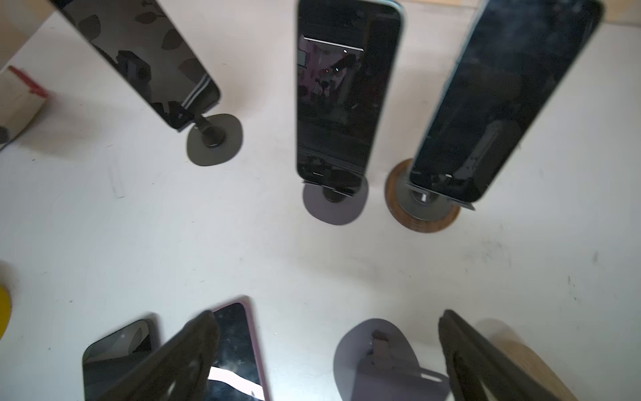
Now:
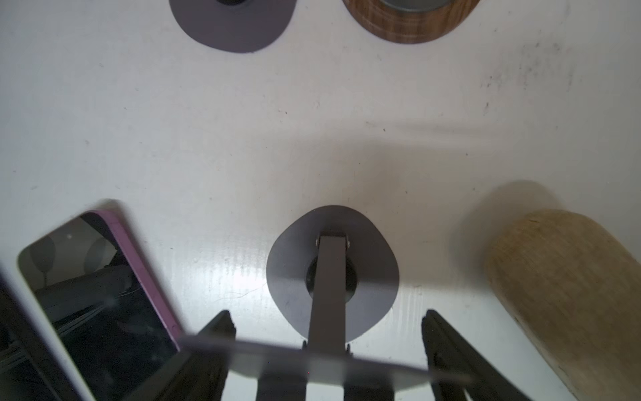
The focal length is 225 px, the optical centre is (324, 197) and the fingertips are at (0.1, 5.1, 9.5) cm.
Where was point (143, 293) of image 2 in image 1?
[252, 360]
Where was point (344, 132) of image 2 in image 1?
[387, 274]
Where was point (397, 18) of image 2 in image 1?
[415, 222]
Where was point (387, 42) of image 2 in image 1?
[410, 230]
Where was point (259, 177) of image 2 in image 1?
[336, 294]
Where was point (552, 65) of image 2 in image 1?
[498, 254]
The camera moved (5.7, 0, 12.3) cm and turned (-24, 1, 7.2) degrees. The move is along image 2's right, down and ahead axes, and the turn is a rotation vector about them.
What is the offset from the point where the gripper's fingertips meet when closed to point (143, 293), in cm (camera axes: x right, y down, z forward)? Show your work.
In image 1: (252, 360)
Lens distortion: small
With the camera's turn undone = (252, 360) rotated by (24, -1, -7.2) degrees = (273, 251)
Shift in x = 273 - 143 = 130 px
Pixels from centre = 273 - 324 = -51 px
Depth = (focal length · move right - pixels from centre · move ahead) / shift = (225 · 5.7 - (-51) · 12.3) / 130 = (1282.5 - (-627.3)) / 130 = 1909.8 / 130 = 14.7 cm
Right of the camera ≈ -11.9 cm
Down from the camera ≈ 5.9 cm
From the fingertips = (right, down, depth) - fingertips = (-11.9, 5.9, 14.7) - (0.1, 5.1, 9.5) = (-12.0, 0.8, 5.2) cm
If I closed now, would that point be between the fingertips? no
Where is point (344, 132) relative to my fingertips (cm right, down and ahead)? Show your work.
In image 1: (387, 274)
Lens distortion: small
With the camera's turn undone = (387, 274) rotated by (24, -1, -7.2) degrees = (383, 169)
Shift in x = 383 - 344 = 39 px
Pixels from centre = 383 - 324 = 59 px
Depth = (focal length · move right - pixels from centre · move ahead) / shift = (225 · 5.7 - 59 · 12.3) / 39 = (1282.5 - 725.7) / 39 = 556.8 / 39 = 14.3 cm
Right of the camera ≈ 1.3 cm
Down from the camera ≈ -3.8 cm
From the fingertips = (right, down, depth) - fingertips = (1.3, -3.8, 14.3) - (0.1, 5.1, 9.5) = (1.2, -8.9, 4.8) cm
If I closed now, would that point be between the fingertips? no
